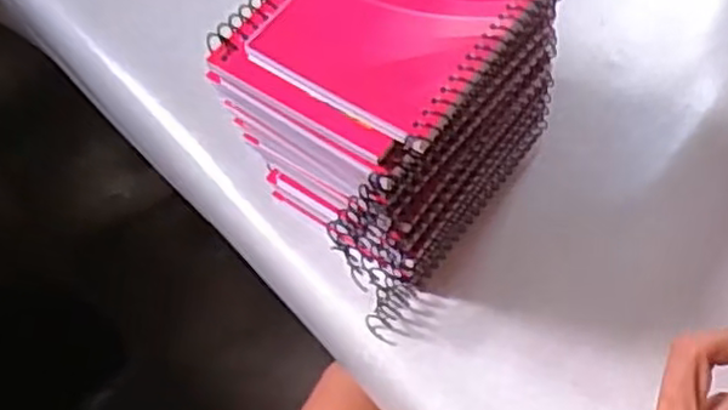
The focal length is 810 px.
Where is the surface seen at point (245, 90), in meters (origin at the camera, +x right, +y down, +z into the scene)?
(-0.044, -0.045, 0.330)

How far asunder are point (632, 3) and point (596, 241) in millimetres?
174

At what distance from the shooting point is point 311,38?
324 mm

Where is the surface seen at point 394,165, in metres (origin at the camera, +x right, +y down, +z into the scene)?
(0.013, -0.015, 0.306)

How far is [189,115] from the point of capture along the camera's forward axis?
0.453 metres

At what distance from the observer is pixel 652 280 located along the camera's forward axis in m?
0.389

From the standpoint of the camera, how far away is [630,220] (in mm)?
407

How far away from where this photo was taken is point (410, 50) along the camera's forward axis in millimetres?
319

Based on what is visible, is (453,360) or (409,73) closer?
(409,73)

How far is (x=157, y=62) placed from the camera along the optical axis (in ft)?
1.541

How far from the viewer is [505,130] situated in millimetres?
393

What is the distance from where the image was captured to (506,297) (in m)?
0.393

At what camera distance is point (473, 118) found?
13.80 inches

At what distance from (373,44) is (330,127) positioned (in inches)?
1.51

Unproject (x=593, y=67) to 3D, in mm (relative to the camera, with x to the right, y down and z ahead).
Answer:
(134, -80, 454)

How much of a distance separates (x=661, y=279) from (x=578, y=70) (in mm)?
133

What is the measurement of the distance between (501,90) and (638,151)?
11.1cm

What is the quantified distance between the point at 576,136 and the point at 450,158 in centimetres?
11.0
